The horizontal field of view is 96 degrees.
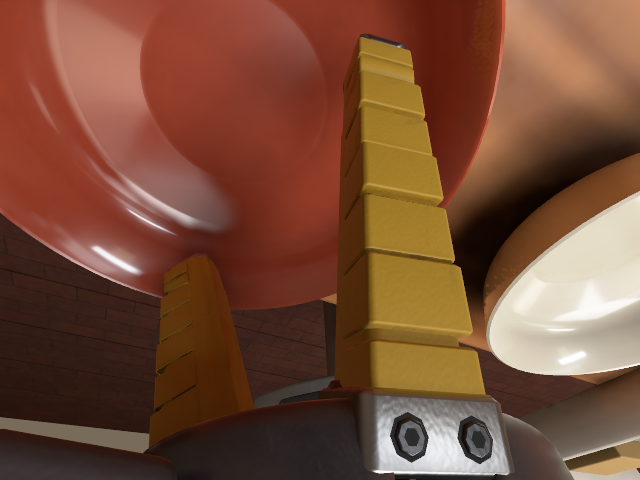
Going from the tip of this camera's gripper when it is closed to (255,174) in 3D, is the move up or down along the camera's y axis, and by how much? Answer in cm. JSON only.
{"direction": "up", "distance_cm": 3.1}

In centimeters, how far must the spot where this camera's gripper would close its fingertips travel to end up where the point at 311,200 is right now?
2.9

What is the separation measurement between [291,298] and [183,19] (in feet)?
0.440

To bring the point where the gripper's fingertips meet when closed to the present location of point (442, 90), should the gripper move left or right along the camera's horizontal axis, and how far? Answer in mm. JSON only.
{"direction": "right", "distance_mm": 45}

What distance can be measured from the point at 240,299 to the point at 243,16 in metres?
0.131

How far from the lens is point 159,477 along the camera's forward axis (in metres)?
0.032

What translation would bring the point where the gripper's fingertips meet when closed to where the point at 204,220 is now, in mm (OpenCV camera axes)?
(-69, -6, 26)

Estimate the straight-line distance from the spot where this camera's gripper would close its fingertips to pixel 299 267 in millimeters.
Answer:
35

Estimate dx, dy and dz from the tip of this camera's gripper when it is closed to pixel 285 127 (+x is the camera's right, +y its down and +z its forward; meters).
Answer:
(-0.019, -0.051, 0.003)

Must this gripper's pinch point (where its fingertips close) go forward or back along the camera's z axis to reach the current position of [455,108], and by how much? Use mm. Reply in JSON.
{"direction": "back", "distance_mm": 35}

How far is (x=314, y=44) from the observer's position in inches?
4.81

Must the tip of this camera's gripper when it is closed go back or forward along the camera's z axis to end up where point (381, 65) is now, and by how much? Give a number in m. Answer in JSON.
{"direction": "back", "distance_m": 0.064}

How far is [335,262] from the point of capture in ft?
0.516

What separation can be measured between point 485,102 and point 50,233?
0.180 m

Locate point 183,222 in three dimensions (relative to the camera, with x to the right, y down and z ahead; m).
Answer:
(-0.078, -0.010, 0.164)

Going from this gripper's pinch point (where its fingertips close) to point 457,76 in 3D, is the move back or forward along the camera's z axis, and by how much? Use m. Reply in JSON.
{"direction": "back", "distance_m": 0.041}

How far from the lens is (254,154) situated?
0.499ft

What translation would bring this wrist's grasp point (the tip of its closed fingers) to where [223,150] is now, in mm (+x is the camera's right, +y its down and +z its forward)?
(-52, -41, 9)

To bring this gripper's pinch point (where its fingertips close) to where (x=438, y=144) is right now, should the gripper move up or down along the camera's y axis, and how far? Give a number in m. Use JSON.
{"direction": "up", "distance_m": 0.033}

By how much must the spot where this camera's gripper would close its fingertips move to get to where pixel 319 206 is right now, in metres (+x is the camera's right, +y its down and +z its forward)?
(-0.001, -0.013, 0.023)
